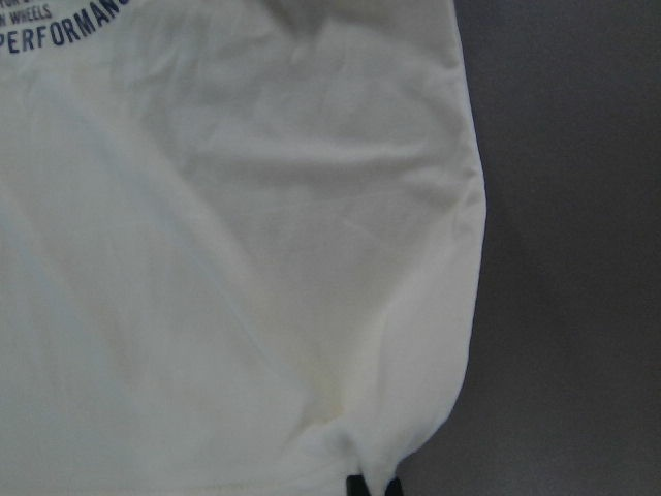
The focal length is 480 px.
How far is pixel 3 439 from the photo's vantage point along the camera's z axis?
236 millimetres

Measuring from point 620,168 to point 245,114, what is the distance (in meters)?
0.153

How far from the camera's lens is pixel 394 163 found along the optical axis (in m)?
0.198

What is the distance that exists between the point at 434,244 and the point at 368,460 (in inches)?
3.43

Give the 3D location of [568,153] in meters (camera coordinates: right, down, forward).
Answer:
(0.094, -0.037, 0.189)

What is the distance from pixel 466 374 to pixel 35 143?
0.722 feet

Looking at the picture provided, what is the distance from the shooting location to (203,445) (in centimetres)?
21.9

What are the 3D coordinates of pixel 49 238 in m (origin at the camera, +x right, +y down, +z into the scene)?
(-0.132, -0.004, 0.222)

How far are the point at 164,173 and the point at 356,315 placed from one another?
4.16 inches

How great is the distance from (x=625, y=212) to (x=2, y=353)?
0.941 ft

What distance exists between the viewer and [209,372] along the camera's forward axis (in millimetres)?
216

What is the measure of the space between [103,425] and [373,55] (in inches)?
8.17

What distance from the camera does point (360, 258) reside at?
0.203m

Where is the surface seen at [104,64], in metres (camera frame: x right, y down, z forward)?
(-0.101, -0.081, 0.212)

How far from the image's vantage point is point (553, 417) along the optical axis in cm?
19.8

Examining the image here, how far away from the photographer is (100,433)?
22.7cm

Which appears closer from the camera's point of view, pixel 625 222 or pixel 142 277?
pixel 625 222

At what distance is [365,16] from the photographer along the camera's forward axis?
0.631 feet

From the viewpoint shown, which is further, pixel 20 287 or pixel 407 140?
pixel 20 287

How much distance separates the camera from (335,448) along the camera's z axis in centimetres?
19.4

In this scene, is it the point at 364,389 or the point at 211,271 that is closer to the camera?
the point at 364,389
